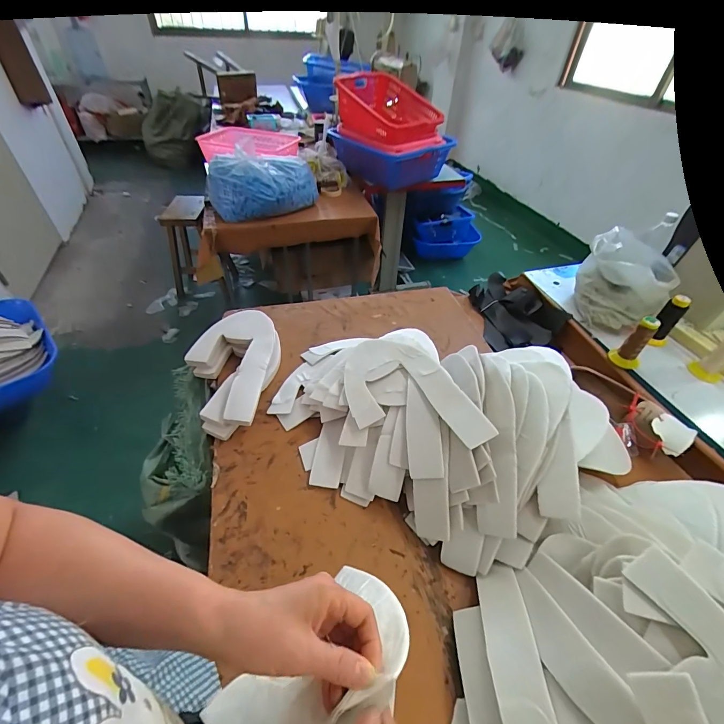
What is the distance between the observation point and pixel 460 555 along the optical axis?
0.555 m

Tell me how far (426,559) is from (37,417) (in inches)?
64.45

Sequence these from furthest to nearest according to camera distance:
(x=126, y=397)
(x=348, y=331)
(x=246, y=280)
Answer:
(x=246, y=280) → (x=126, y=397) → (x=348, y=331)

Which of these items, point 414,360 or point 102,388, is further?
point 102,388

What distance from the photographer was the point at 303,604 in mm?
276

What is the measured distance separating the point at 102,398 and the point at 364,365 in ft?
4.603

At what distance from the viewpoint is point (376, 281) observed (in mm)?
1659

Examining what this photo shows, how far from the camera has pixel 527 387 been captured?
0.630 metres

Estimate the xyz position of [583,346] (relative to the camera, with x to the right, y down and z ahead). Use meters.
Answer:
(0.539, -0.038, 0.876)

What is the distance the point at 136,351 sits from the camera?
1756 millimetres

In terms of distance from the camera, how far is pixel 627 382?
2.603 feet

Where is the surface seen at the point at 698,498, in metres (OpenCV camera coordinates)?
(0.521, 0.211, 0.557)

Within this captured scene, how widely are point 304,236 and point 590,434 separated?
114.4 centimetres

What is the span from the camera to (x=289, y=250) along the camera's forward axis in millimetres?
1798

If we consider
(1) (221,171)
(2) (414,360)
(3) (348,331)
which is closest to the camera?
(2) (414,360)

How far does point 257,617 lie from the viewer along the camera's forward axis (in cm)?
26.5

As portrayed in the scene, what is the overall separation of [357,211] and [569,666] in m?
1.359

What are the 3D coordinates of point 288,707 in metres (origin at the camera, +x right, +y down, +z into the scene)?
(-0.059, 0.277, 0.288)

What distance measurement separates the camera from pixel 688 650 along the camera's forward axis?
37.4cm

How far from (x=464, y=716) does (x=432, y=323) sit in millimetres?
786

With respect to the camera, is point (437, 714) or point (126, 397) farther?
point (126, 397)

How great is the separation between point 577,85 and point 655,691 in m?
2.521

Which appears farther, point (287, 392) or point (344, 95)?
point (344, 95)
